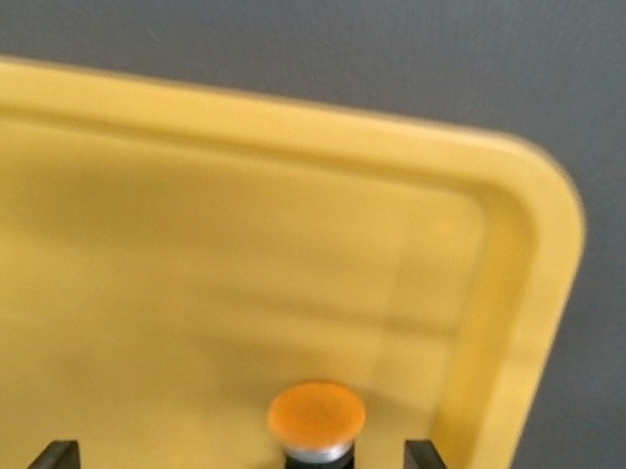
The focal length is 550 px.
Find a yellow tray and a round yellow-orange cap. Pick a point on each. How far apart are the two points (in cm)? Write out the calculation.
Yellow tray: at (103, 260), depth ≈ 22.9 cm
Round yellow-orange cap: at (318, 414), depth ≈ 21.6 cm
Offset in the image plane ≈ 10.7 cm
Depth offset = 22.9 - 21.6 = 1.3 cm
Distance = √(offset in the image plane² + depth offset²) = √(10.7² + 1.3²) = 10.8 cm
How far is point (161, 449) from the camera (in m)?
0.255
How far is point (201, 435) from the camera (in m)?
0.250
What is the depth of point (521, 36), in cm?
18.8
